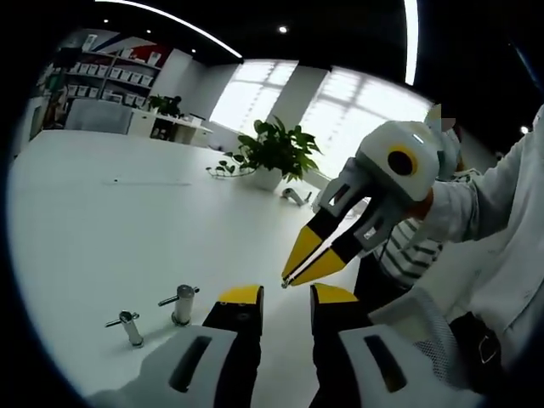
- The surface at 277,109 vs the surface at 218,240: how much deeper into the scene is the first?
Options: 142 centimetres | 242 centimetres
- 242 centimetres
- distance from camera to the surface at 216,145?
Options: 227 centimetres | 350 centimetres
- 350 centimetres
- Give me the range from the camera to the surface at 373,317.
Options: 14 centimetres | 26 centimetres | 8 centimetres
- 26 centimetres
- Please tell me the depth of the surface at 310,269 as seen from the camera.
Options: 14 centimetres | 25 centimetres
- 14 centimetres
- Which sits in front relative to the camera, the surface at 374,227 or the surface at 265,111?
Options: the surface at 374,227 | the surface at 265,111
- the surface at 374,227
- how far between the surface at 265,111 and the surface at 216,145
Options: 131 centimetres | 61 centimetres | 29 centimetres | 279 centimetres
- 131 centimetres
